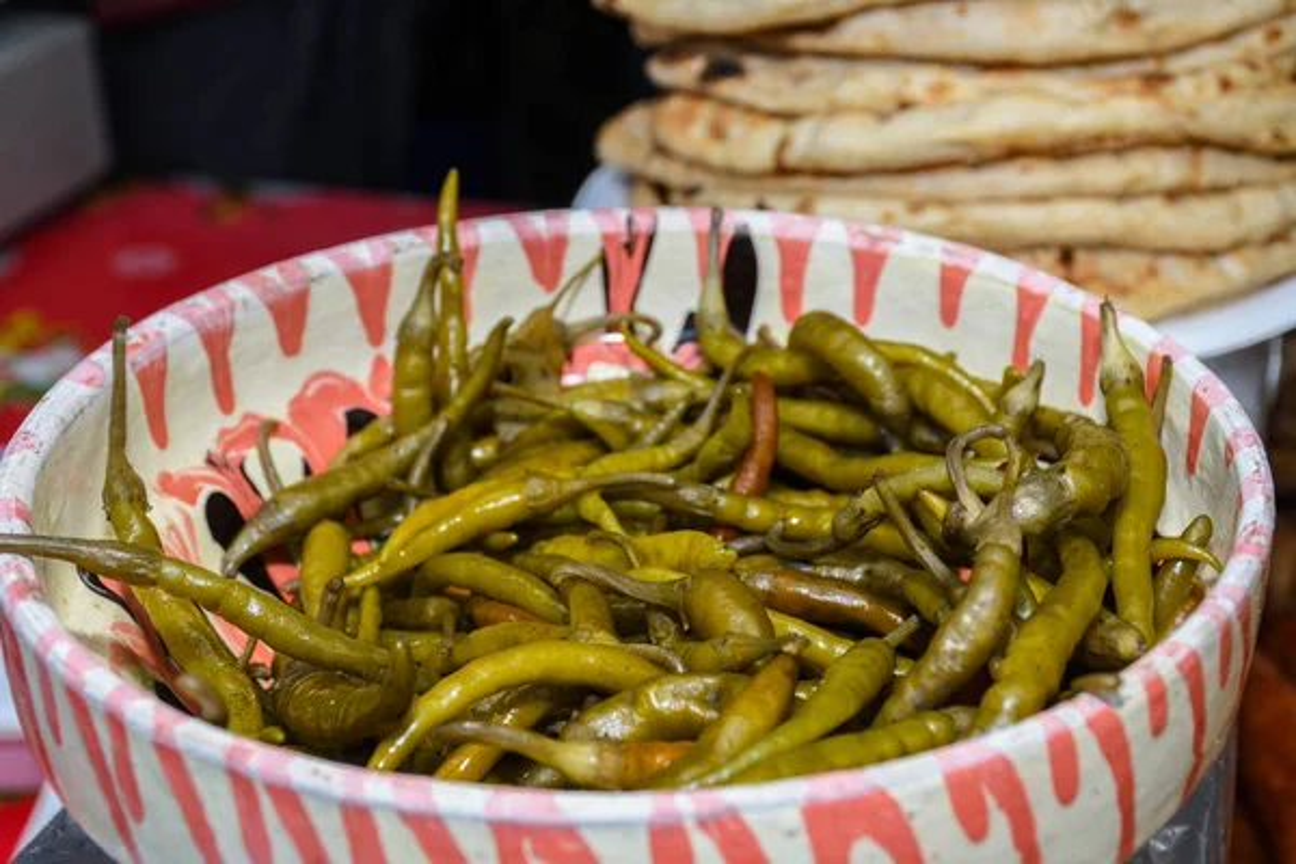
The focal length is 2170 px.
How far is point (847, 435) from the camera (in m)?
0.59
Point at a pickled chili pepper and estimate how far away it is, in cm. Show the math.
Position in the image: (165, 603)
Opposite edges: (113, 327), (238, 733)
Apparent size = √((238 − 113)² + (733 − 327)²) = 425 px
Real size ≈ 10.0 cm
Distance from the camera = focal length × real size / apparent size = 2170 × 10.0 / 425 = 51.1 cm
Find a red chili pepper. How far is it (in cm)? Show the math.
Position in the image: (757, 448)
Opposite edges: (731, 538), (767, 376)
Apparent size = √((767 − 731)² + (538 − 376)²) = 166 px
Real size ≈ 4.4 cm
Distance from the camera = focal length × real size / apparent size = 2170 × 4.4 / 166 = 57.5 cm
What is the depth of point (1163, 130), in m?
0.70
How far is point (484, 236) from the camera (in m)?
0.63
